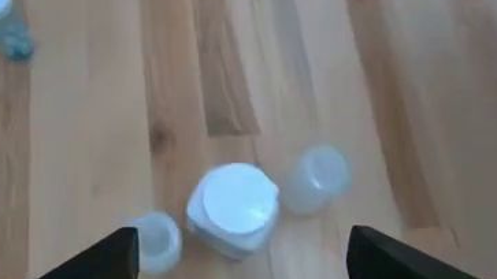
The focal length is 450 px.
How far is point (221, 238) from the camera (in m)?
0.243
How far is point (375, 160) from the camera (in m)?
0.337
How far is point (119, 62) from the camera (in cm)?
35.1
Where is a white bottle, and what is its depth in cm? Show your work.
Position in the image: (233, 200)
Edges: (199, 183), (271, 232)
Size in the image = √((271 - 199)² + (232 - 183)²) = 87 px
True size ≈ 4.8 cm
Depth = focal length · true size / size in the image = 450 · 4.8 / 87 = 24.8 cm
